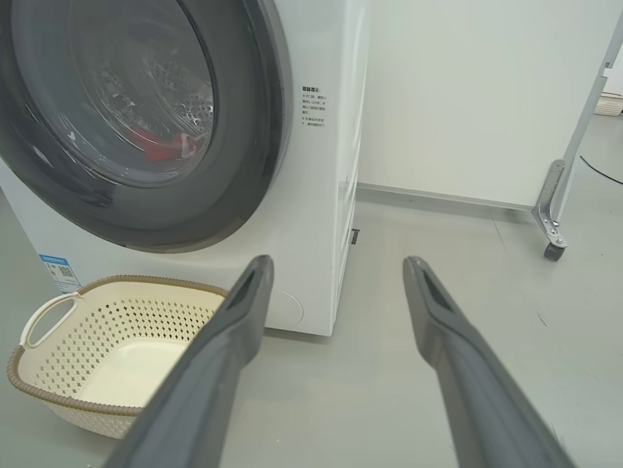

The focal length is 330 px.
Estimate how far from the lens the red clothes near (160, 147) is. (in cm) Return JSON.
{"value_cm": 54.6}
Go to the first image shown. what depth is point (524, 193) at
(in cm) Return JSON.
{"value_cm": 95.3}
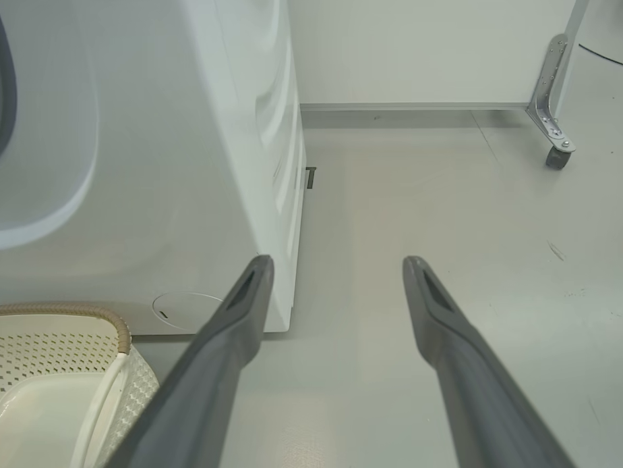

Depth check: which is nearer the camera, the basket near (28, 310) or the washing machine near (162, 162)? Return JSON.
{"value": "washing machine"}
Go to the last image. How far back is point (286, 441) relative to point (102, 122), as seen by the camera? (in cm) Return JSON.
{"value_cm": 15.9}
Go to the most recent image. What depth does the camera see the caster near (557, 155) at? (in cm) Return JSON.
{"value_cm": 68.3}
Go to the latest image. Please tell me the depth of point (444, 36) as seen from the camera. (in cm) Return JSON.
{"value_cm": 67.5}
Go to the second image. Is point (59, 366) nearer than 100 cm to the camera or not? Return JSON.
{"value": true}
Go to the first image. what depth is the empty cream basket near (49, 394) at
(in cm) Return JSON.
{"value_cm": 39.5}
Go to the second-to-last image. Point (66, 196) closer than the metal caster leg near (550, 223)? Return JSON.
{"value": true}
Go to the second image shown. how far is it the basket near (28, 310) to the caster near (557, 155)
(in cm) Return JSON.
{"value_cm": 93.6}
